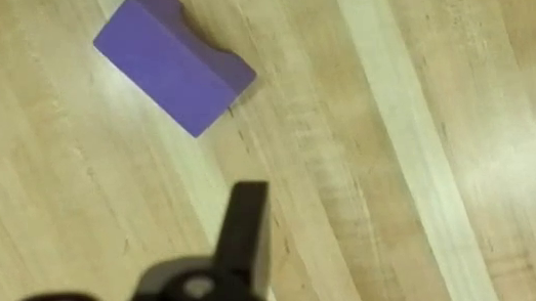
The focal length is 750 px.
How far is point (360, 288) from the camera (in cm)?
46.2
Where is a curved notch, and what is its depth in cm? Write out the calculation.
Pixel: (169, 58)
Endpoints: (118, 6), (228, 108)
Span in pixels = sqrt((228 - 118)^2 + (108 - 6)^2) = 150 px
Actual span: about 7.6 cm
Depth = focal length * actual span / span in pixels = 750 * 7.6 / 150 = 38.0 cm
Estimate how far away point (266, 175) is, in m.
0.449
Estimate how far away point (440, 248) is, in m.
0.443
